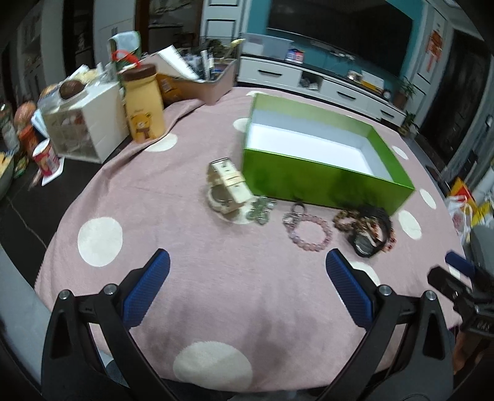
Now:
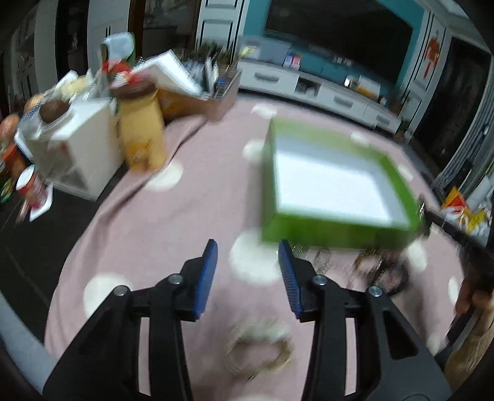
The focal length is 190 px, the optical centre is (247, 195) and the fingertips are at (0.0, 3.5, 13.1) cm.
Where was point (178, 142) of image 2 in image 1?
[176, 118]
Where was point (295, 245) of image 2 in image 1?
[270, 198]
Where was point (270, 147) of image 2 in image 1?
[251, 113]
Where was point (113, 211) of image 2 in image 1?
[115, 168]
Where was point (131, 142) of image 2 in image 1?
[135, 113]
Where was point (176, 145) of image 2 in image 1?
[174, 120]
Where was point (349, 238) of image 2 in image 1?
[327, 193]
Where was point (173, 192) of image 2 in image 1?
[168, 153]
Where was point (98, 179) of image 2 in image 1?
[105, 146]
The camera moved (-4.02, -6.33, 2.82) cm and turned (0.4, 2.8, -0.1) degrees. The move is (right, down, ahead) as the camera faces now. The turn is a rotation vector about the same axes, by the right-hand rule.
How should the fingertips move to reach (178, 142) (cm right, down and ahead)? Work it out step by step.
Match in image 1: (176, 118)
Lens distortion: too large to triangulate
Depth ~ 31.8 cm
Right of the camera ~ -12.3 cm
Down from the camera ~ -9.6 cm
Offset = (right, down, depth) - fingertips = (-12.3, -9.6, 31.8) - (0.0, 3.5, 13.1) = (-12.3, -13.1, 18.7) cm
Between the fingers? no
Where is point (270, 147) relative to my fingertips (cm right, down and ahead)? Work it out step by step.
Match in image 1: (251, 113)
Lens distortion: too large to triangulate
Depth ~ 26.8 cm
Right of the camera ~ 3.4 cm
Down from the camera ~ -6.9 cm
Offset = (right, down, depth) - fingertips = (3.4, -6.9, 26.8) - (0.0, 3.5, 13.1) = (3.4, -10.4, 13.7) cm
Between the fingers? no
